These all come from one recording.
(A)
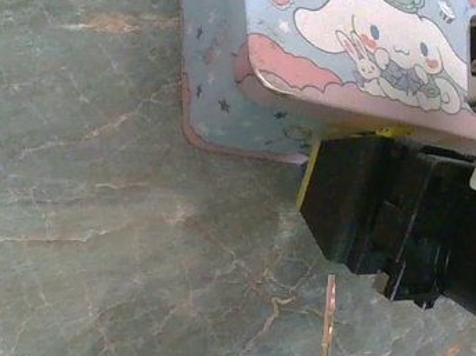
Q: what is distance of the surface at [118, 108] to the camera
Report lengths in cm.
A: 27.0
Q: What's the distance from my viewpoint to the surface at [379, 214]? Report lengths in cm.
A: 21.5
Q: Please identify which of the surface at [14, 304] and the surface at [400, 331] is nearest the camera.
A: surface at [14, 304]
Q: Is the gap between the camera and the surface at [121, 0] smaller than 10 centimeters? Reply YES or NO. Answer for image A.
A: NO.
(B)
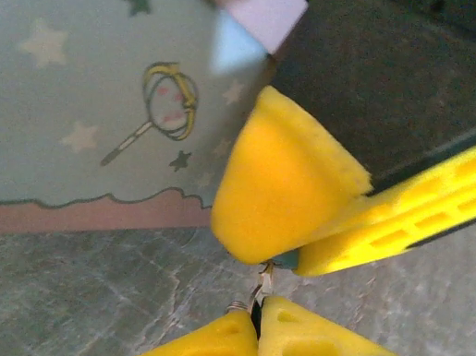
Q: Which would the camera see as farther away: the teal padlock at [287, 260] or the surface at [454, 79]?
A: teal padlock at [287, 260]
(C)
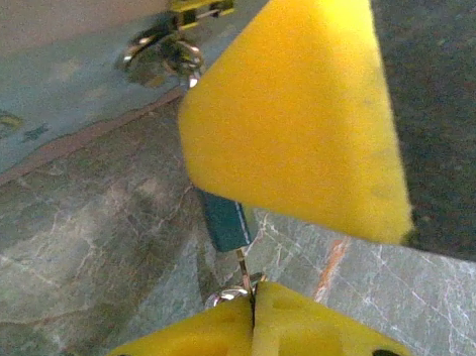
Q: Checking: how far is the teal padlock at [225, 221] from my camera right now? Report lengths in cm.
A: 9.5
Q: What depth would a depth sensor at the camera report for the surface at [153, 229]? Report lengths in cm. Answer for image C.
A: 11.2
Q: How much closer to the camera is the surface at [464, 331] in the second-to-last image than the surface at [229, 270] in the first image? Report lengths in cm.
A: 6.9
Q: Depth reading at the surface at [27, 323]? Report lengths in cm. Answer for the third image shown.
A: 9.0
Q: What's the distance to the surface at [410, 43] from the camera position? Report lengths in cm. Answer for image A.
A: 27.2
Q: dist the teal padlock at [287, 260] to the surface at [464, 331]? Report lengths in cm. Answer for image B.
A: 17.2
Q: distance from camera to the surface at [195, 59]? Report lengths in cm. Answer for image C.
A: 7.3
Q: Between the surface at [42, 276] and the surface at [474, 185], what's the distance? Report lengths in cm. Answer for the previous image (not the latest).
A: 16.8
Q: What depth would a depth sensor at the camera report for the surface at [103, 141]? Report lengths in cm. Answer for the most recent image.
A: 11.4
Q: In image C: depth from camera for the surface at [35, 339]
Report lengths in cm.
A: 9.0
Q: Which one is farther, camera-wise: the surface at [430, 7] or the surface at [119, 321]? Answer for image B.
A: surface at [119, 321]
